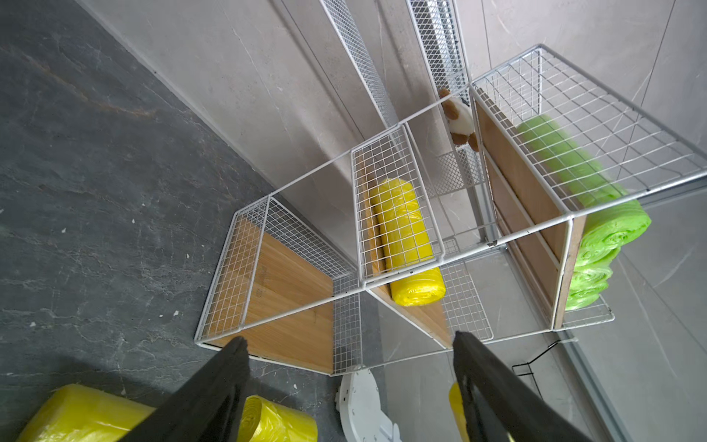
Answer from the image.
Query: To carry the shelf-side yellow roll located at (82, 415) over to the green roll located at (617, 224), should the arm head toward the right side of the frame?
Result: Yes
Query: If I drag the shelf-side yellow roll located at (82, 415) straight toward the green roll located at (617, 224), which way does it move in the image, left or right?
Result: Right
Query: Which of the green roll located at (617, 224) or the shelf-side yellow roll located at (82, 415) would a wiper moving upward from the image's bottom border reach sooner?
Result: The shelf-side yellow roll
